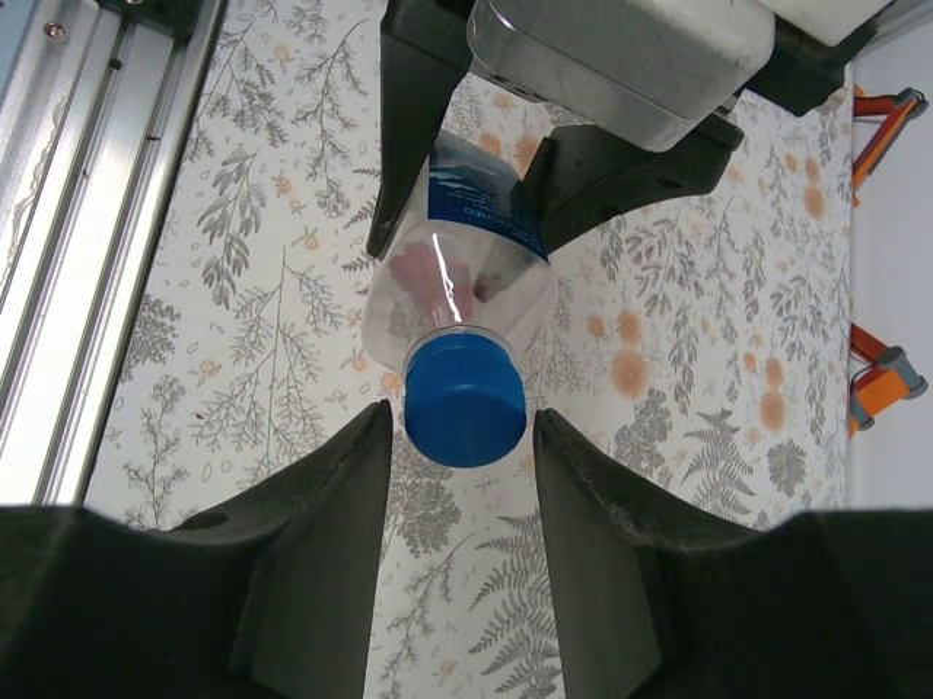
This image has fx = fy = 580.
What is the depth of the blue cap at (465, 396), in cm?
14.8
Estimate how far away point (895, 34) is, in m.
0.742
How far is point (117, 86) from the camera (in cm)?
35.0
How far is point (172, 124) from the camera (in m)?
0.362
